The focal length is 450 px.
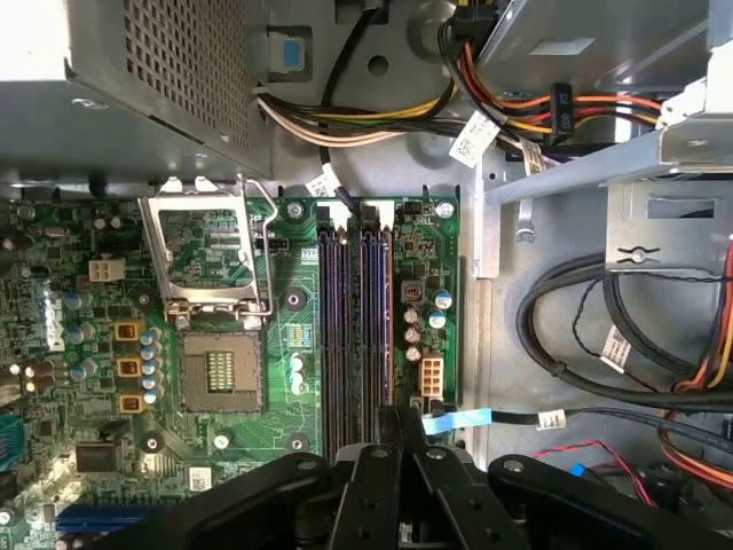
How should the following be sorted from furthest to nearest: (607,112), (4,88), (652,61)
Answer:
(607,112)
(652,61)
(4,88)

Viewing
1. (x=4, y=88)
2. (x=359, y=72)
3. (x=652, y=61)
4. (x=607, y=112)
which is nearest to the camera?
(x=4, y=88)

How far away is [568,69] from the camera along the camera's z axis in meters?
0.175

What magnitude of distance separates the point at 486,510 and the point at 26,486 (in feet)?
0.847

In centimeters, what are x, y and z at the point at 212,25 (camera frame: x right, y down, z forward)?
(-5.0, -8.2, 14.4)

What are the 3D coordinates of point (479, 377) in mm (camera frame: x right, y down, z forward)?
(59, 51, 238)

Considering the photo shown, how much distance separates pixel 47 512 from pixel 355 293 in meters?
0.200

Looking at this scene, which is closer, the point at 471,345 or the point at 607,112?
the point at 607,112

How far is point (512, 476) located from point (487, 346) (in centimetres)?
13.7

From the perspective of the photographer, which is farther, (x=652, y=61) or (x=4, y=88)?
(x=652, y=61)

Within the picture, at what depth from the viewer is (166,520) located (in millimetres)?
82

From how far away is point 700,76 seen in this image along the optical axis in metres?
0.187

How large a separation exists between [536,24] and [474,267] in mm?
116

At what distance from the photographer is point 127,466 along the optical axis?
0.763ft

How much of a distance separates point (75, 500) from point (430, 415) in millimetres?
192

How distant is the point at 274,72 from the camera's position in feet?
0.719

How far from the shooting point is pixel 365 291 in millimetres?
215

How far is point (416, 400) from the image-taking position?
21.9 cm

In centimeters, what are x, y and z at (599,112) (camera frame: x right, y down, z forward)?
(10.1, -7.3, 19.6)

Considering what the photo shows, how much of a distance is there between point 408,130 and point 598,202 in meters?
0.103

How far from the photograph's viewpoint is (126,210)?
21.7 centimetres

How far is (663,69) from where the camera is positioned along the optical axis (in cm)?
17.7

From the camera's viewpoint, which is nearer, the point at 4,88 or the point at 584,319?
the point at 4,88
